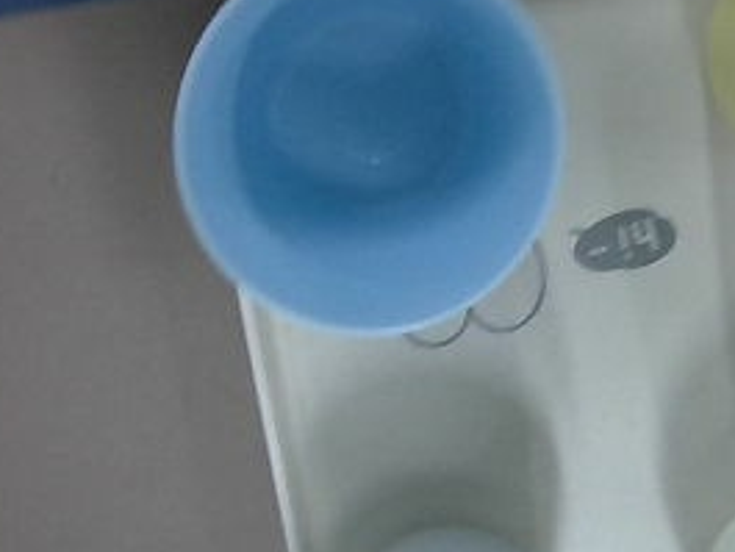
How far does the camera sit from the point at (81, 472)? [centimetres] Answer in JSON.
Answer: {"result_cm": 38.7}
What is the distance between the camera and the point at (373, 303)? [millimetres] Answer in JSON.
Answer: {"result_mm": 306}
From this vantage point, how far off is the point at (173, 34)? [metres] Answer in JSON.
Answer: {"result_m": 0.362}
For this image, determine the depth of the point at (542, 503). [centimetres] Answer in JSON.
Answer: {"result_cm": 38.3}
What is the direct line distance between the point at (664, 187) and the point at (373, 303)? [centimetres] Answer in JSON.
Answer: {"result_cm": 10.3}
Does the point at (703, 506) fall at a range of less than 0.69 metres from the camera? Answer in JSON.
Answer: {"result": true}
